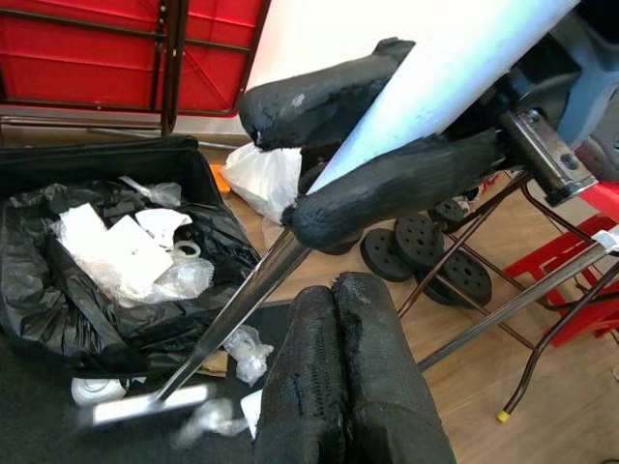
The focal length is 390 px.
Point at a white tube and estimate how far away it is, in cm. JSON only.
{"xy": [448, 70], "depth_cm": 11.1}
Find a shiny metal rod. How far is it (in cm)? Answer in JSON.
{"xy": [596, 251], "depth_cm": 47.9}
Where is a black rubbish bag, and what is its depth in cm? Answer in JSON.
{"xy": [54, 309], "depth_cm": 60.9}
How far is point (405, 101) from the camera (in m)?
0.12
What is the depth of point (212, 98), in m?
1.03
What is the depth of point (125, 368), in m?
0.70
